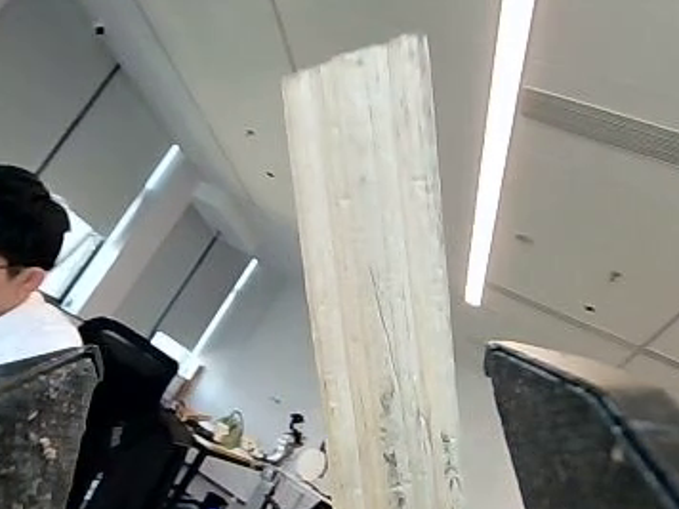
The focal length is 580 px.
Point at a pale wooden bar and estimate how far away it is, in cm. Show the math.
Location: (384, 401)
Endpoints: (322, 401), (455, 388)
Span in the image = √((455 - 322)² + (401 - 388)²) = 134 px
True span ≈ 2.6 cm
Depth = focal length · true span / span in the image = 580 · 2.6 / 134 = 11.3 cm
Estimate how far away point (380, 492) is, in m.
0.112
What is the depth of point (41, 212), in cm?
102.4
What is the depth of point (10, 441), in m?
0.070
